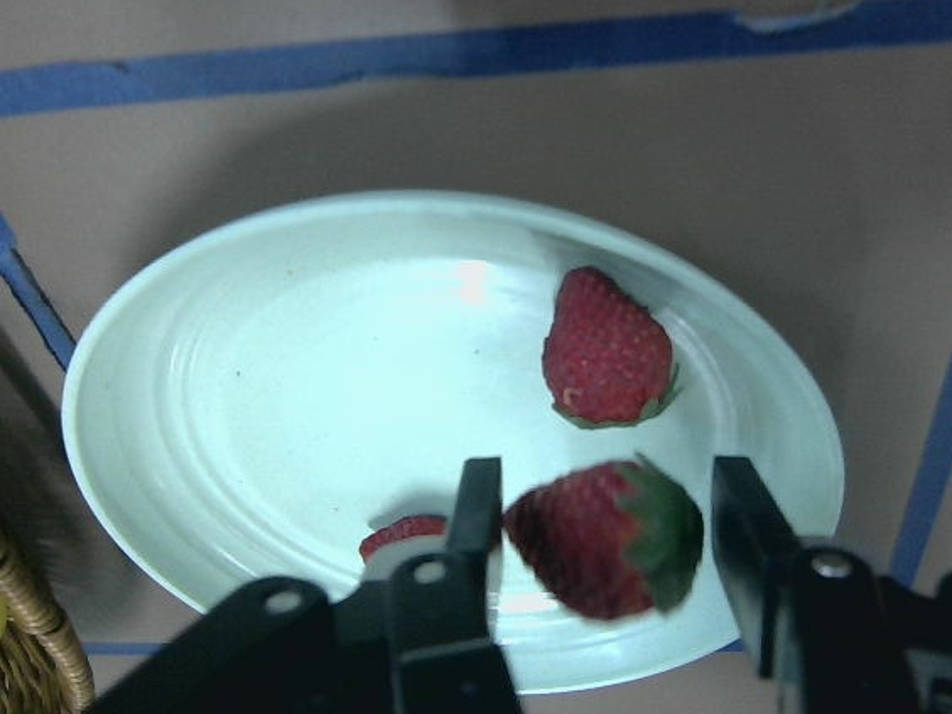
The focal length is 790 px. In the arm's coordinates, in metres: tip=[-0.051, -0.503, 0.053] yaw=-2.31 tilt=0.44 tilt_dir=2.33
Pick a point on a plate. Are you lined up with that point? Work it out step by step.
Plate: at (294, 380)
Where the gripper would land: (610, 498)
Gap right in the picture ≈ -0.080 m
Gap up in the picture ≈ -0.008 m (as if seen from straight overhead; perspective puts the point's pixel above the landing spot)
Picture right, in the arm's axes = (cos(yaw), sin(yaw)) = (cos(-2.31), sin(-2.31)) = (-0.674, -0.739)
Picture up, in the arm's axes = (-sin(yaw), cos(yaw)) = (0.739, -0.674)
Move = gap right × picture right + gap up × picture up = -0.080 × (-0.674, -0.739) + (-0.008) × (0.739, -0.674) = (0.048, 0.065) m
New position = tip + move = (-0.051, -0.503) + (0.048, 0.065) = (-0.003, -0.438) m
Length of the move = √(0.048² + 0.065²) = 0.081 m
Lined up (within 0.02 m)? 0.081 ≥ 0.02, so no
